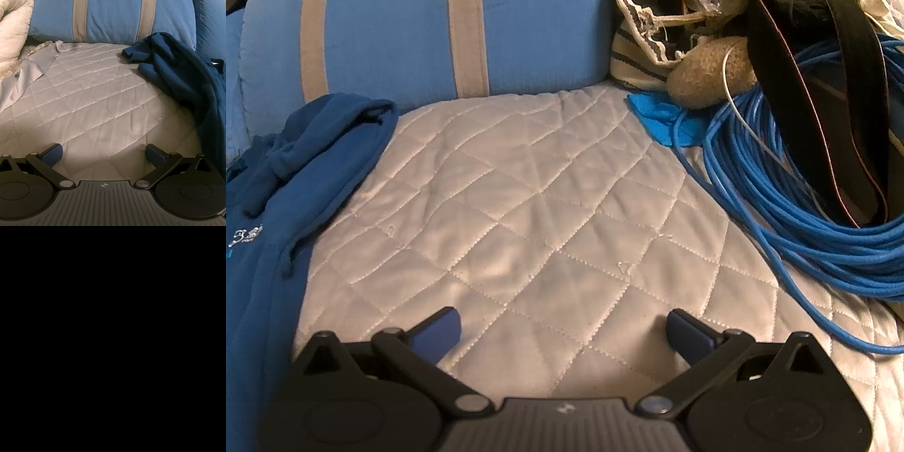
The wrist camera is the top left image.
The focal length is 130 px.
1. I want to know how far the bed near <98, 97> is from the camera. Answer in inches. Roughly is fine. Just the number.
8
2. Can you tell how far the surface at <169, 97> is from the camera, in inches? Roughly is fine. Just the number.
8
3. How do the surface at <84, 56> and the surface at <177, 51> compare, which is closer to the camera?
surface at <177, 51>
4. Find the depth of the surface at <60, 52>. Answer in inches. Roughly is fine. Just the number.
13
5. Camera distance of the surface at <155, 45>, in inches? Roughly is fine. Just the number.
10
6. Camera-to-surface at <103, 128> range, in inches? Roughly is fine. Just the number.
6
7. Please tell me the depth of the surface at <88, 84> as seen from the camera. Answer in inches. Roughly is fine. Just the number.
9
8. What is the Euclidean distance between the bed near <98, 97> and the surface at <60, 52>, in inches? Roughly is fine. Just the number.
10
